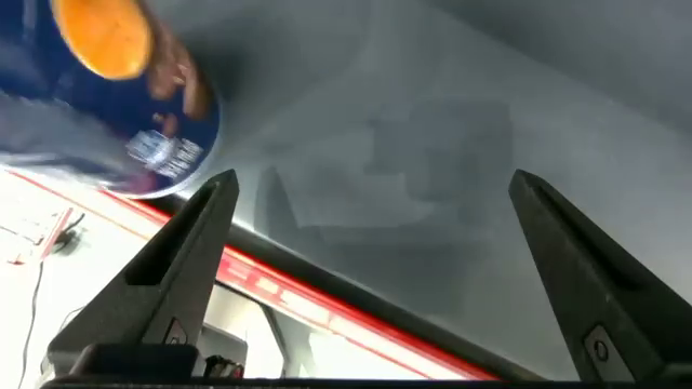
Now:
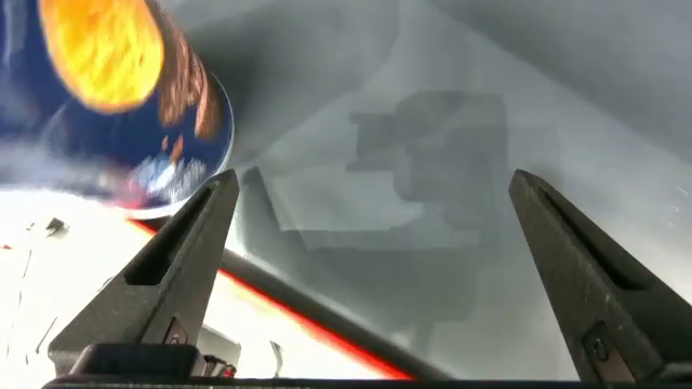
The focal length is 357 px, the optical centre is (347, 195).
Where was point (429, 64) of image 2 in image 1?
[363, 24]
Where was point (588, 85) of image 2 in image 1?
[520, 35]
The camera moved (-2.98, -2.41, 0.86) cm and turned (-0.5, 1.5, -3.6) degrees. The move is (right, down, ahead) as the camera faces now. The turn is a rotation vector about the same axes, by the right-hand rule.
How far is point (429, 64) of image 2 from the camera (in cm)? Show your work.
Same point in image 1: (363, 24)
Lens distortion: small
Without the rotation = (363, 24) rotated by (0.5, -1.5, 3.6) degrees = (365, 21)
Shift in x = 365 - 429 = -64 px
Pixels from centre = 365 - 347 = 18 px
Depth = (focal length × move right - pixels from centre × move ahead) / shift = (357 × (-2.98) - 18 × 0.86) / (-64) = (-1063.86 - 15.48) / (-64) = -1079.34 / (-64) = 16.9 cm
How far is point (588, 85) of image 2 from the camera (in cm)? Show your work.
Same point in image 1: (520, 35)
Lens distortion: small
Without the rotation = (520, 35) rotated by (0.5, -1.5, 3.6) degrees = (519, 44)
Shift in x = 519 - 588 = -69 px
Pixels from centre = 519 - 347 = 172 px
Depth = (focal length × move right - pixels from centre × move ahead) / shift = (357 × (-2.98) - 172 × 0.86) / (-69) = (-1063.86 - 147.92) / (-69) = -1211.78 / (-69) = 17.6 cm
